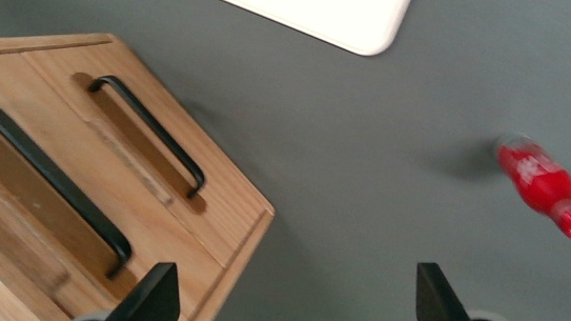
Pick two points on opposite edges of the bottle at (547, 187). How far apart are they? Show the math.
Physical size ≈ 5.2 cm
Edges: (529, 206), (565, 170)
Apparent size = √((565 - 529)² + (206 - 170)²) = 51 px
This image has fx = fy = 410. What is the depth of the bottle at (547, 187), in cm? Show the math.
Distance from the camera = focal length × physical size / apparent size = 410 × 5.2 / 51 = 41.8 cm
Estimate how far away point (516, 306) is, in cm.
58.9
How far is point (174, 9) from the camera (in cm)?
54.2
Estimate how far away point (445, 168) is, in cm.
54.6
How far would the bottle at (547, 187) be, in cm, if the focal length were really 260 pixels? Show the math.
Distance from the camera = focal length × physical size / apparent size = 260 × 5.2 / 51 = 26.5 cm
